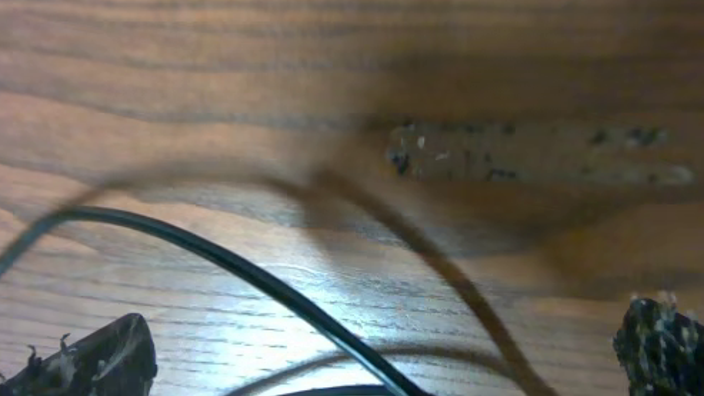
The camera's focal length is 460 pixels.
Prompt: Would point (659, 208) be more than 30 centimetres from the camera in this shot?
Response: No

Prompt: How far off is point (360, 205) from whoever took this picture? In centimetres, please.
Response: Relative to the camera, point (360, 205) sits at a depth of 14.0 centimetres.

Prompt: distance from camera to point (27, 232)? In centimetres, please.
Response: From the lens, point (27, 232) is about 16.5 centimetres away.

